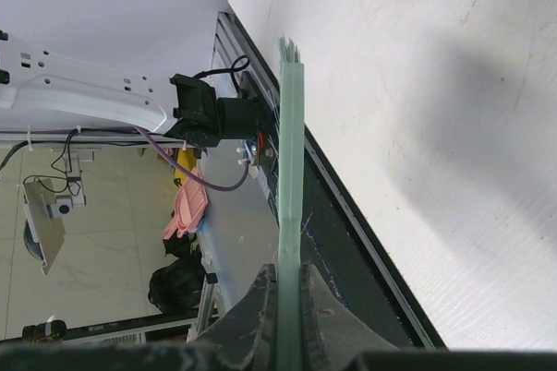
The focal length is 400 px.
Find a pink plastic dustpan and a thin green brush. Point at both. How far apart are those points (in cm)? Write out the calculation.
Pink plastic dustpan: pixel (191, 194), depth ≈ 102.0 cm
Thin green brush: pixel (295, 119), depth ≈ 13.2 cm
Gap across the image ≈ 26.7 cm
Depth gap = 102.0 - 13.2 = 88.8 cm
Straight-line distance = √(gap across the image² + depth gap²) = √(26.7² + 88.8²) = 92.7 cm
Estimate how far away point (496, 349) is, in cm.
26.9
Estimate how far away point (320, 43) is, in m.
0.447
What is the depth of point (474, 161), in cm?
27.4
